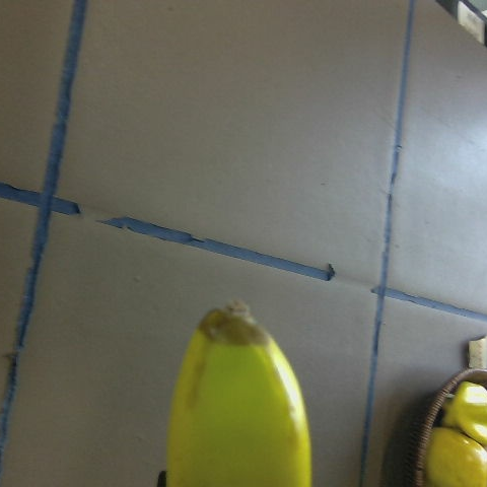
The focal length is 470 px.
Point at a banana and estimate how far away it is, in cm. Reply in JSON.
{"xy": [237, 433], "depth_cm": 15.6}
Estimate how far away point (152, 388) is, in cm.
38.3
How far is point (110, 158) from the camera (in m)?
0.365
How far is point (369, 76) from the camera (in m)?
0.546
